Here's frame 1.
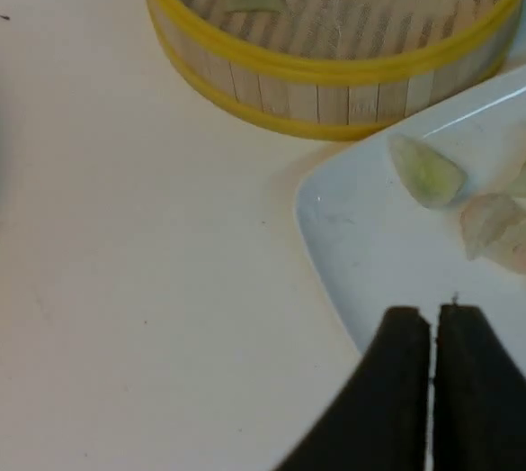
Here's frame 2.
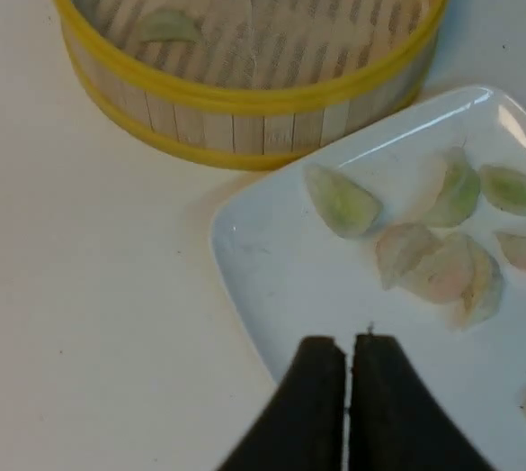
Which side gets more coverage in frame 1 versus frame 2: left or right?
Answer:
left
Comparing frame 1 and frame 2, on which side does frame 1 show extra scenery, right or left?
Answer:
left
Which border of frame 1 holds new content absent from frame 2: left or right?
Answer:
left
